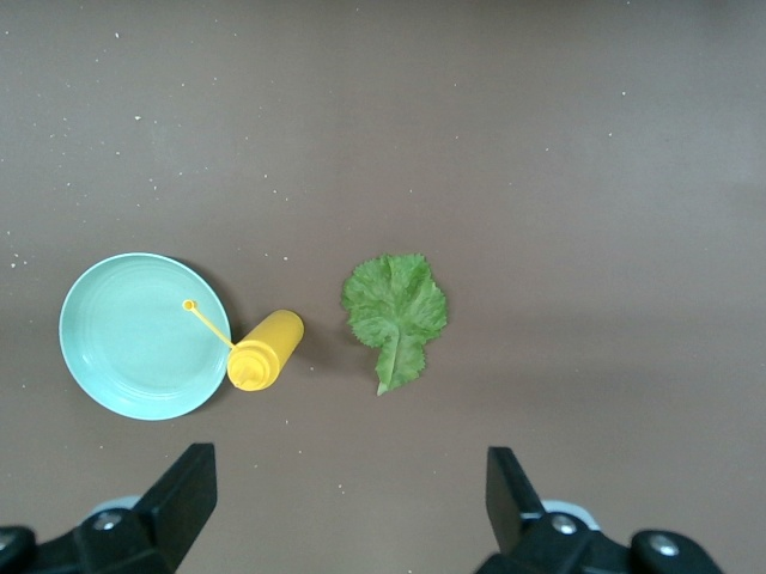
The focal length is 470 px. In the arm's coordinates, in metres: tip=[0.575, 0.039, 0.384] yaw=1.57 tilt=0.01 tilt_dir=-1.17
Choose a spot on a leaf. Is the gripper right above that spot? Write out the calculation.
Leaf: at (395, 304)
Going straight down, the gripper lands at: (377, 301)
Error right in the image ≈ 0.020 m
Error up in the image ≈ -0.003 m
Image right, in the arm's axes = (cos(yaw), sin(yaw)) = (cos(1.57), sin(1.57)) = (0.001, 1.000)
Image up, in the arm's axes = (-sin(yaw), cos(yaw)) = (-1.000, 0.001)
Move = error right × image right + error up × image up = 0.020 × (0.001, 1.000) + (-0.003) × (-1.000, 0.001) = (0.003, 0.020) m
New position = tip + move = (0.575, 0.039) + (0.003, 0.020) = (0.578, 0.059) m
Length of the move = √(0.003² + 0.020²) = 0.02022 m
Lined up (within 0.02 m)? 0.02022 ≥ 0.02, so no
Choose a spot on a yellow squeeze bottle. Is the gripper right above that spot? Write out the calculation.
Yellow squeeze bottle: at (259, 358)
Going straight down, the gripper lands at: (377, 301)
Error right in the image ≈ -0.101 m
Error up in the image ≈ -0.027 m
Image right, in the arm's axes = (cos(yaw), sin(yaw)) = (cos(1.57), sin(1.57)) = (0.001, 1.000)
Image up, in the arm's axes = (-sin(yaw), cos(yaw)) = (-1.000, 0.001)
Move = error right × image right + error up × image up = -0.101 × (0.001, 1.000) + (-0.027) × (-1.000, 0.001) = (0.027, -0.101) m
New position = tip + move = (0.575, 0.039) + (0.027, -0.101) = (0.602, -0.062) m
Length of the move = √(0.027² + (-0.101)²) = 0.105 m
Lined up (within 0.02 m)? 0.105 ≥ 0.02, so no
